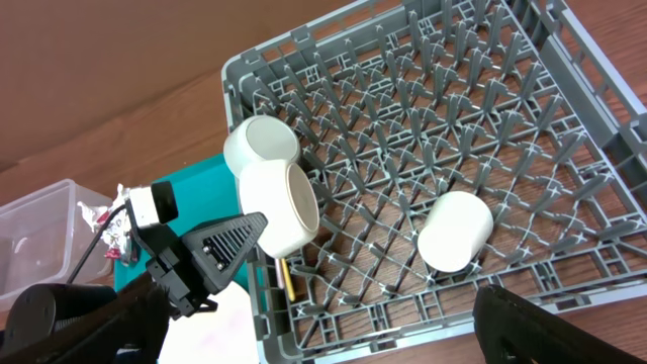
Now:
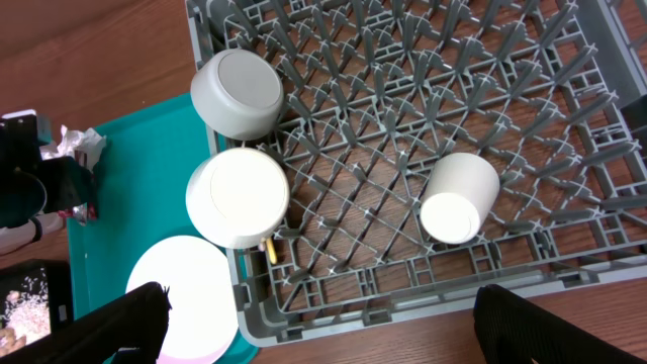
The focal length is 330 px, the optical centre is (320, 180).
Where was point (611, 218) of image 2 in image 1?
[610, 249]
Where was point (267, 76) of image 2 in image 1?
[286, 135]
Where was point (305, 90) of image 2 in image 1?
[320, 146]
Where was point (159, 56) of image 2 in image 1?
[199, 125]
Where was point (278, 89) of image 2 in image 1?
[296, 146]
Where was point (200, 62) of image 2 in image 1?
[232, 126]
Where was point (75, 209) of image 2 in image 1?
[121, 251]
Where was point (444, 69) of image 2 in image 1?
[438, 122]
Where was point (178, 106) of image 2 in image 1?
[213, 164]
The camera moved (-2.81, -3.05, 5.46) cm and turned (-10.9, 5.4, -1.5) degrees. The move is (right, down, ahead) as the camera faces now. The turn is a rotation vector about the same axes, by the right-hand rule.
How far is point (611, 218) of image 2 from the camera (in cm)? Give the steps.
Same point in image 1: (610, 249)
Lens distortion: small
Corrected for the turn = (610, 249) rotated by (10.9, -5.4, 1.5) degrees = (553, 189)
Shift in x = 553 - 611 = -58 px
Pixels from centre = 553 - 320 = 233 px
Depth = (focal length * move right - pixels from centre * move ahead) / shift = (330 * (-2.81) - 233 * 5.46) / (-58) = (-927.3 - 1272.18) / (-58) = -2199.48 / (-58) = 37.9 cm
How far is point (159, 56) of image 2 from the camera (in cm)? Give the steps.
Same point in image 1: (199, 125)
Lens distortion: small
Corrected for the turn = (199, 125) rotated by (10.9, -5.4, 1.5) degrees = (157, 50)
Shift in y = 50 - 56 = -6 px, too small to triangulate
Depth ~ 56.7 cm
